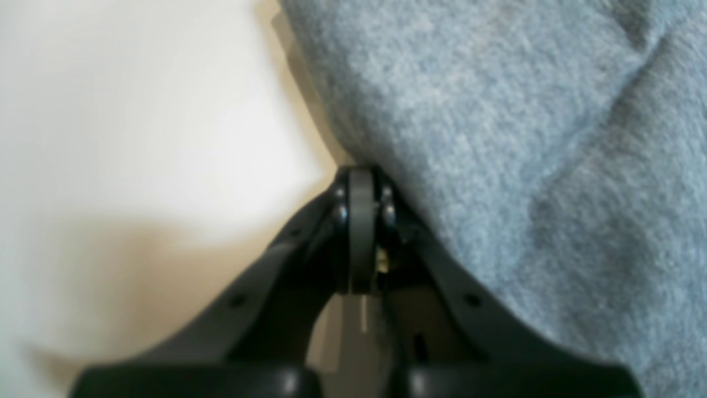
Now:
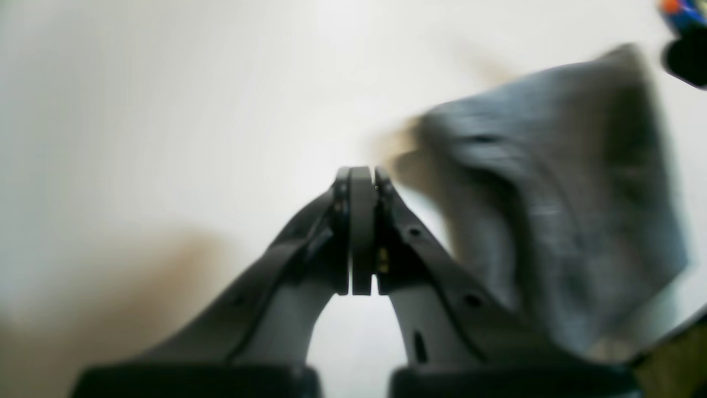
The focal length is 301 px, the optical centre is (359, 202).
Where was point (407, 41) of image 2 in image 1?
out of view
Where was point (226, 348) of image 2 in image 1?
on the gripper
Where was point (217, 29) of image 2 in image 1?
out of view
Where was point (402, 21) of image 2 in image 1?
out of view
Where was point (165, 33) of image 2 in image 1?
out of view
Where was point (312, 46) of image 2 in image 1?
out of view
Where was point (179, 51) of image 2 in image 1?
out of view
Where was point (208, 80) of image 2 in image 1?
out of view
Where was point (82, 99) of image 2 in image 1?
out of view
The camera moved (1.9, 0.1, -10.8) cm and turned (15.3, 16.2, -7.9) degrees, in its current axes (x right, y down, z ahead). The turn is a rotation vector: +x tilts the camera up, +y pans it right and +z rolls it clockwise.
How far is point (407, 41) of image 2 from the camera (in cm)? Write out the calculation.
In image 1: out of view, so can't triangulate
Estimated depth: about 24.3 cm
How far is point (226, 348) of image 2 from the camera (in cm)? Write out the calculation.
In image 1: it moves with the camera, so can't triangulate
Estimated depth: about 5.2 cm
